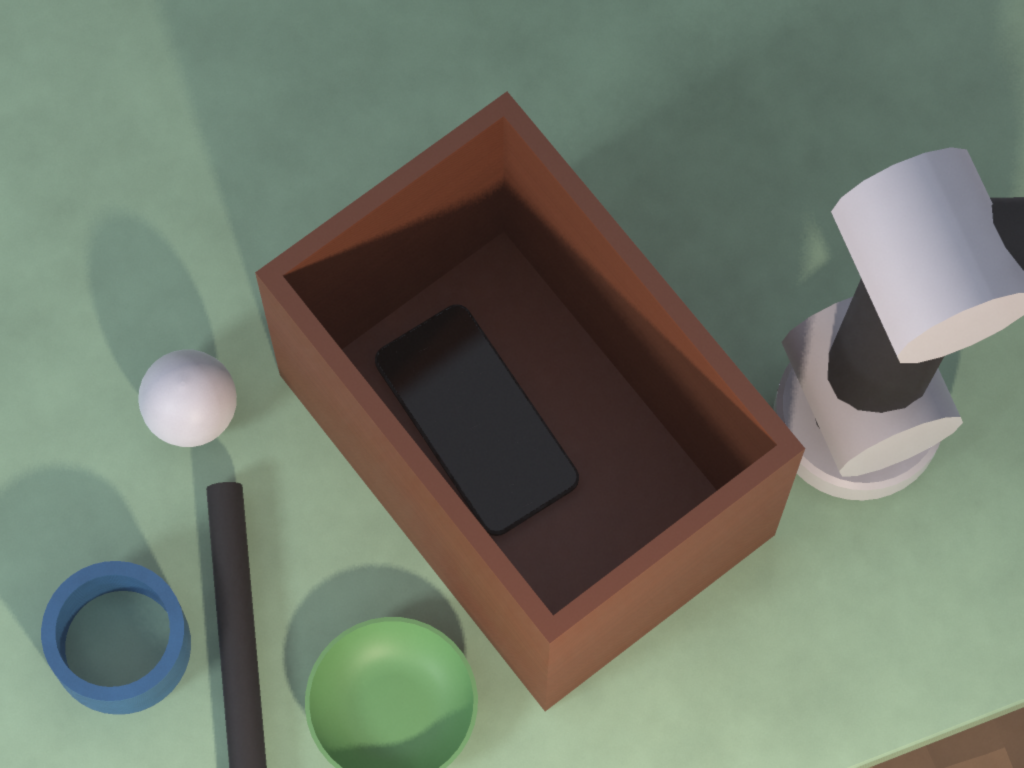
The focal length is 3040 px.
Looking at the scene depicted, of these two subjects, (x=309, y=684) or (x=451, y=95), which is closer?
(x=309, y=684)

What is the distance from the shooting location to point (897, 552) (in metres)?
2.081

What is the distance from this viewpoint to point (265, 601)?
2.070 m

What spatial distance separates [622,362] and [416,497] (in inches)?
9.00

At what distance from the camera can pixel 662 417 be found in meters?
2.090

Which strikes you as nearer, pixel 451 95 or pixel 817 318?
pixel 817 318

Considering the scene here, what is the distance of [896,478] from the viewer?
81.14 inches

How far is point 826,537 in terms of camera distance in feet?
6.837

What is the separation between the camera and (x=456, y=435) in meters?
2.093

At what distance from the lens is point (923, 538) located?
6.836ft

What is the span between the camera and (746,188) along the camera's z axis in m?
2.158

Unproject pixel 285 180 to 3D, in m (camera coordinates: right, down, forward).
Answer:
(-0.161, -0.145, 2.159)

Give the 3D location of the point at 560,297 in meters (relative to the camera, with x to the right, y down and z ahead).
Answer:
(0.034, -0.060, 2.124)

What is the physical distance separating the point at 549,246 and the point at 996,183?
33.9cm

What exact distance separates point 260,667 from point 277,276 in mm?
301

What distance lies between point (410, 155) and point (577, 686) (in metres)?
0.401

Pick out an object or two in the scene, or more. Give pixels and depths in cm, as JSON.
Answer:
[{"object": "bowl", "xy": [391, 697], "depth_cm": 204.7}]
